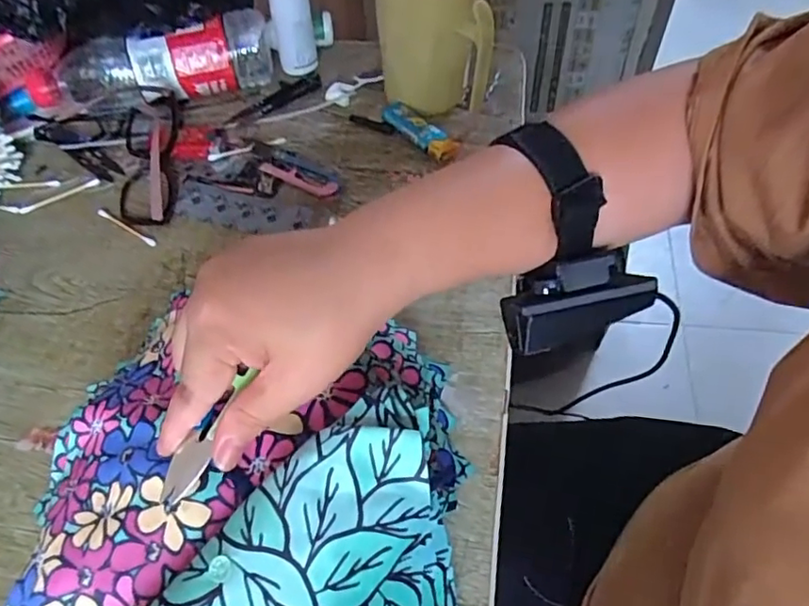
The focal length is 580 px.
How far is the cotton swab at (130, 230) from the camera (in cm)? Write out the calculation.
Edges: (98, 209), (156, 245)
True span ≈ 5.6 cm
Span in pixels = sqrt((156 - 98)^2 + (245 - 209)^2) = 68 px
Depth = focal length * true span / span in pixels = 580 * 5.6 / 68 = 47.8 cm
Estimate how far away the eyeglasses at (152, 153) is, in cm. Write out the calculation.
Edges: (159, 97), (149, 227)
True span ≈ 11.1 cm
Span in pixels = sqrt((159 - 149)^2 + (227 - 97)^2) = 130 px
Depth = focal length * true span / span in pixels = 580 * 11.1 / 130 = 49.5 cm
